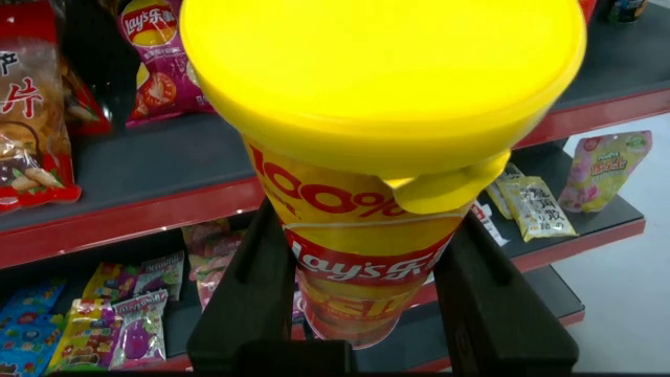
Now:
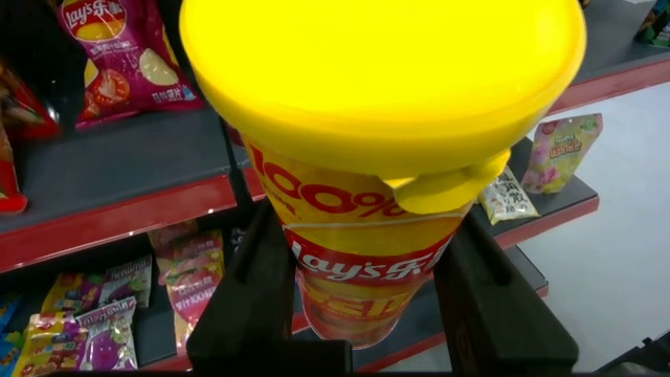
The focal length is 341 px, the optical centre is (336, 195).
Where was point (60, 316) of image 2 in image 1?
[98, 303]
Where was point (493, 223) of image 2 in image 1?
[526, 240]
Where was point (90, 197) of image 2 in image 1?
[135, 190]
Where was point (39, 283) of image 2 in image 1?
[82, 270]
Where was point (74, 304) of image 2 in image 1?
[112, 292]
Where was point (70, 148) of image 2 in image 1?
[120, 144]
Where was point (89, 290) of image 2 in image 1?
[126, 280]
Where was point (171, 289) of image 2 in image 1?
[200, 285]
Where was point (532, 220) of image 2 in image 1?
[569, 239]
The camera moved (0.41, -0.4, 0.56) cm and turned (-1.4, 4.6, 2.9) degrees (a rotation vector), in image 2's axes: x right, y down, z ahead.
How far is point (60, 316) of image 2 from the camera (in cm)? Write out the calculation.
Match in image 1: (98, 303)
Lens distortion: small
Without the rotation = (98, 303) rotated by (1.4, -4.6, -2.9) degrees = (63, 313)
Parallax in x = 63 - 60 = 3 px, too small to triangulate
Depth ≈ 71.0 cm
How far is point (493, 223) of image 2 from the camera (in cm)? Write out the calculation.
Match in image 1: (526, 240)
Lens distortion: small
Without the rotation = (526, 240) rotated by (1.4, -4.6, -2.9) degrees = (493, 221)
Parallax in y = 221 - 223 = -2 px, too small to triangulate
Depth ≈ 84.0 cm
